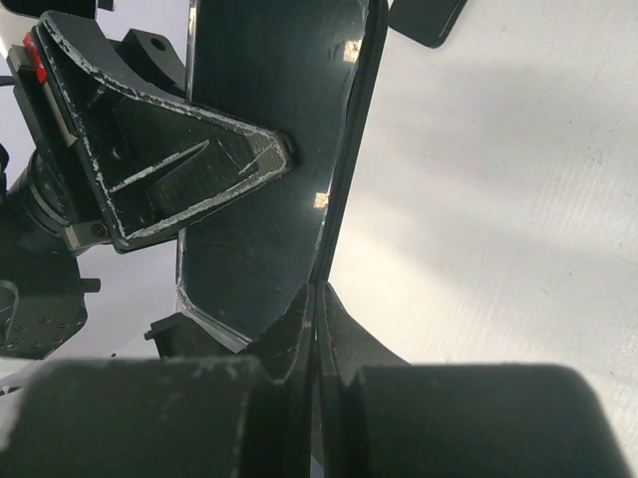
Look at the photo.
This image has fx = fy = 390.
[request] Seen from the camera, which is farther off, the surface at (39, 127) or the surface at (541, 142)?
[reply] the surface at (541, 142)
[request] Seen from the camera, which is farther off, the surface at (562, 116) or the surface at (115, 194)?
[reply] the surface at (562, 116)
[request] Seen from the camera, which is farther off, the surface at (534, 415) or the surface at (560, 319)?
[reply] the surface at (560, 319)
